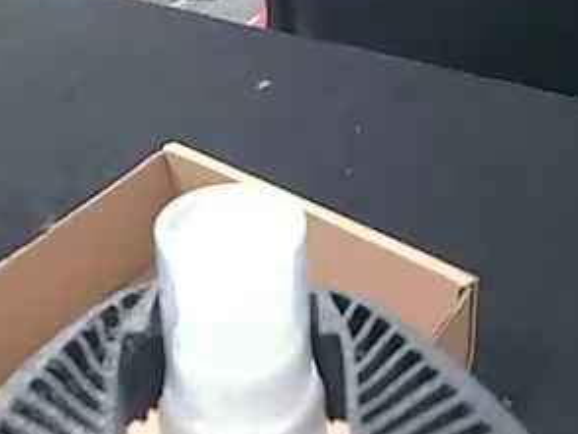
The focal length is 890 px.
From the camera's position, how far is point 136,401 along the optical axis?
4.62 inches

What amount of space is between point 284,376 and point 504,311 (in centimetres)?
23.6

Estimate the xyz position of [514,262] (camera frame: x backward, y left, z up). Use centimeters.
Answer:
(-35.7, -9.0, -1.8)

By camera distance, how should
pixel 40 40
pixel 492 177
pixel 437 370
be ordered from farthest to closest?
pixel 40 40 → pixel 492 177 → pixel 437 370

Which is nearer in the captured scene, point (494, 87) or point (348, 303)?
point (348, 303)

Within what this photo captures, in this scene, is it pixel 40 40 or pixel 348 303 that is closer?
pixel 348 303

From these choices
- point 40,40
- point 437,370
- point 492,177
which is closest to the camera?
point 437,370

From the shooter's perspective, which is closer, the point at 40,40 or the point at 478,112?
the point at 478,112

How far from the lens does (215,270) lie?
114 mm

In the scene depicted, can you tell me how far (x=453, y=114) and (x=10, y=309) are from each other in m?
0.221

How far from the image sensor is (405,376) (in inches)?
4.28

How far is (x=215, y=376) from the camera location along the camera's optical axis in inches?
4.66

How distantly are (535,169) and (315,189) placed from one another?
0.322ft

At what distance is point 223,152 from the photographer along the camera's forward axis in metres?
0.430

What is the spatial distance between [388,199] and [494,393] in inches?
4.20

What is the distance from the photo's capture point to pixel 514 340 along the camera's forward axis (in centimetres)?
33.1

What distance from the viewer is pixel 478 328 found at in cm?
33.7

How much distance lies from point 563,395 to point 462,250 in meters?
0.076

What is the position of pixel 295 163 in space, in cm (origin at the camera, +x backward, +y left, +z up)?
(-41.7, -0.3, 2.5)

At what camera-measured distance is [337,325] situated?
0.122 m

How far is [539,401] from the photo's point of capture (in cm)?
31.2

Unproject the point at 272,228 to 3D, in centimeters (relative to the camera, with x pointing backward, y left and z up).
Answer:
(-11.9, 0.2, -0.2)

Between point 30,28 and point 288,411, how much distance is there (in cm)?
46.5
